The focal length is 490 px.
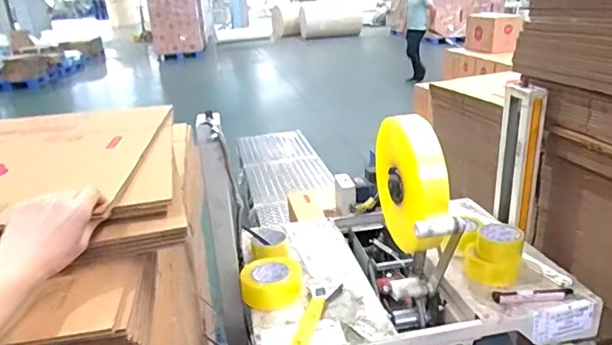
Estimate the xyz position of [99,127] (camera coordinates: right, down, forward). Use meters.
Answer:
(-0.470, -0.102, 1.126)

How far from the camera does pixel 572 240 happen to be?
124.1 cm

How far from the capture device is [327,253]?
1204 mm

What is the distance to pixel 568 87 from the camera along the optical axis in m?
1.09

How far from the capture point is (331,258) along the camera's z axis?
1.18 meters

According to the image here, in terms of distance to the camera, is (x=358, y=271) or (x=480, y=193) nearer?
(x=358, y=271)

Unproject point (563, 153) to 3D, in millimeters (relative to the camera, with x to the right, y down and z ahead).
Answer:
(633, -47, 1194)

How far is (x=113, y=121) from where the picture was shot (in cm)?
116.0

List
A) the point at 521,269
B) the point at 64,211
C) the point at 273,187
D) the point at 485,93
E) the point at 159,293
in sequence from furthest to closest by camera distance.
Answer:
1. the point at 273,187
2. the point at 485,93
3. the point at 521,269
4. the point at 159,293
5. the point at 64,211

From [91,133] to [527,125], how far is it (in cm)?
101.7

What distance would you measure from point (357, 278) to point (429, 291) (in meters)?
0.17

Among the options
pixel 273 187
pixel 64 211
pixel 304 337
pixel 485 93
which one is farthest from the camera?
pixel 273 187

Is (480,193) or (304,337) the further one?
(480,193)

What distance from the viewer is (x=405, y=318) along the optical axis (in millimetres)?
1045

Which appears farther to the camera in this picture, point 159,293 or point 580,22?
point 580,22

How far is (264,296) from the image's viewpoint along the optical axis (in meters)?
1.00

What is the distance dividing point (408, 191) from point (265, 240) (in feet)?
1.50

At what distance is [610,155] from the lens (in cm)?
103.2

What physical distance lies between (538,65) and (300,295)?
0.78 metres

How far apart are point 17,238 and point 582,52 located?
42.67 inches

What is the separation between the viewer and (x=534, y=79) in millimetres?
1170

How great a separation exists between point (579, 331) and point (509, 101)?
0.56 metres

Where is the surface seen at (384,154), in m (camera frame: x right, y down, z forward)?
(0.161, -0.036, 0.997)
